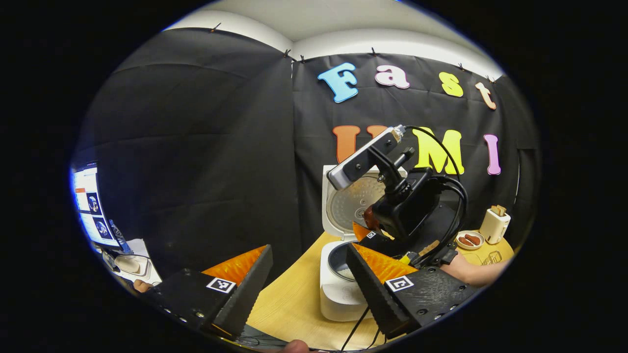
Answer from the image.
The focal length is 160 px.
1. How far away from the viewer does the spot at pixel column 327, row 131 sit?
The spot at pixel column 327, row 131 sits about 33.6 in away.
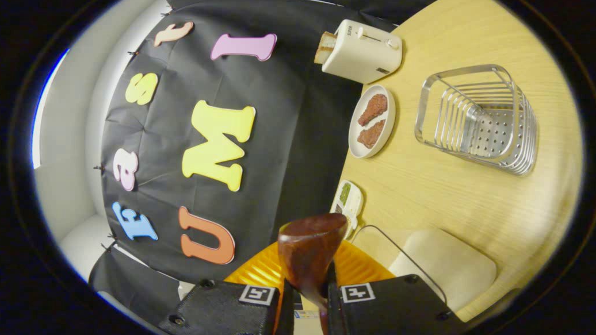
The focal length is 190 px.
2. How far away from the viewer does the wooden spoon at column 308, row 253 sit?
The wooden spoon at column 308, row 253 sits about 2.8 in away.
